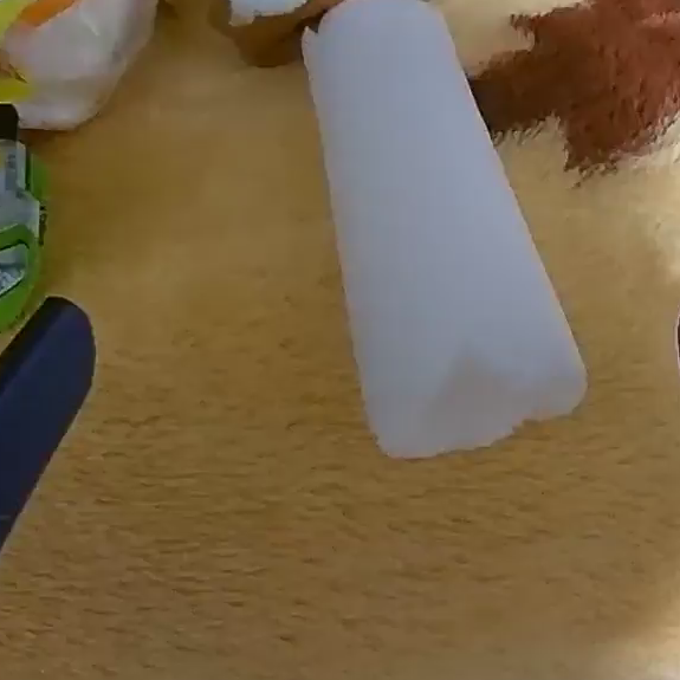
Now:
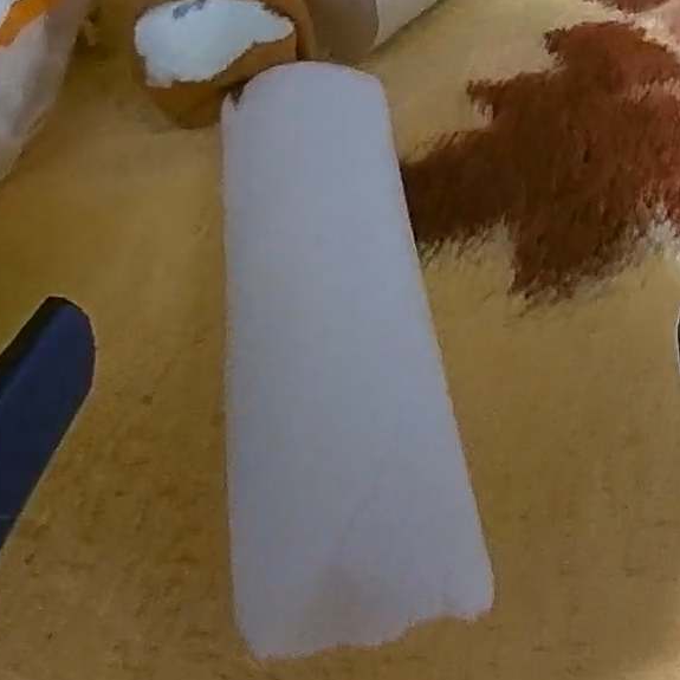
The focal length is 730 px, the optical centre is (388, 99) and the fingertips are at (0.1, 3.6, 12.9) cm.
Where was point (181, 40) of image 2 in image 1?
out of view
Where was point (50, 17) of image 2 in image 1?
out of view
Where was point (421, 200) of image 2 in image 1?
[485, 101]
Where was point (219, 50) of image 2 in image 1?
out of view
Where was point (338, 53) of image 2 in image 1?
out of view
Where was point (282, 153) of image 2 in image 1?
[363, 67]
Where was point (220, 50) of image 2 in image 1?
out of view
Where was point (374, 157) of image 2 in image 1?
[443, 67]
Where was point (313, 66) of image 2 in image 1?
out of view
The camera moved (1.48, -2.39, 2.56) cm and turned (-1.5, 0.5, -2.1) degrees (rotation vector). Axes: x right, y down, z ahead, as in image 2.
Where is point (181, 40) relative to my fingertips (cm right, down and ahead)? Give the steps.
Match in image 1: out of view, so can't triangulate
Estimated depth ≈ 16.4 cm
Right of the camera ≈ -4.8 cm
Down from the camera ≈ -1.4 cm
From the fingertips = (right, down, depth) − fingertips = (-4.8, -1.4, 16.4) − (0.1, 3.6, 12.9) = (-4.9, -5.0, 3.5) cm
If I closed now, would that point be between the fingertips? no
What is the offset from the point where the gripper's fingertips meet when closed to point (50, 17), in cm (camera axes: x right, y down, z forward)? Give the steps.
Match in image 1: out of view, so can't triangulate
Estimated depth ≈ 16.5 cm
Right of the camera ≈ -8.3 cm
Down from the camera ≈ -2.0 cm
From the fingertips = (right, down, depth) − fingertips = (-8.3, -2.0, 16.5) − (0.1, 3.6, 12.9) = (-8.4, -5.6, 3.6) cm
If I closed now, would that point be between the fingertips? no
